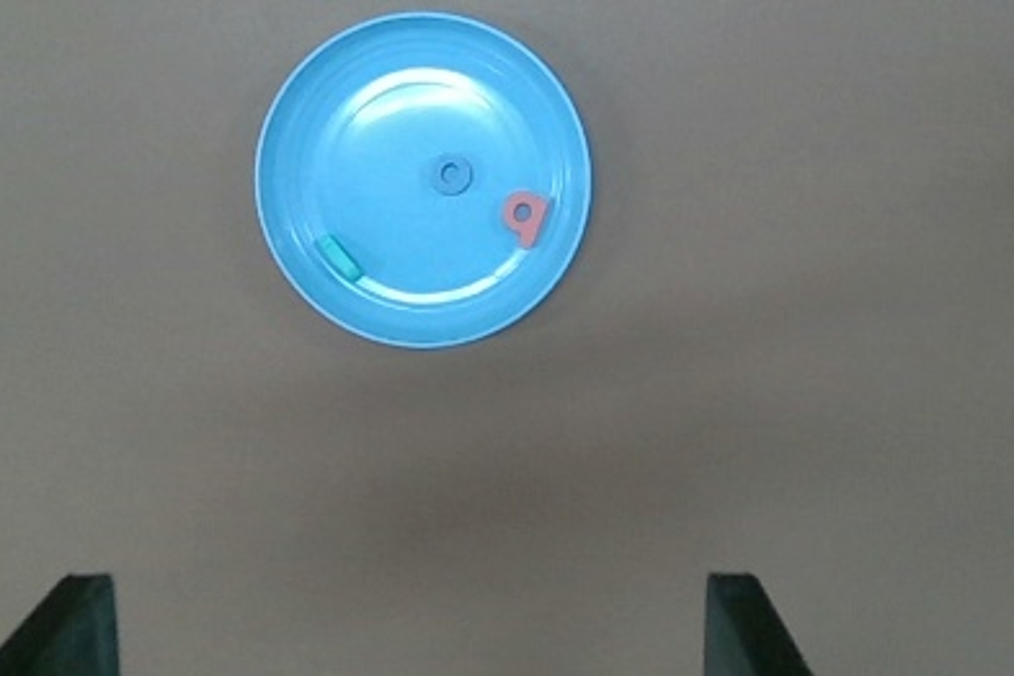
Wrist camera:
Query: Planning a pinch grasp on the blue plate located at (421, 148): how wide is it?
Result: Roughly 19.6 cm.
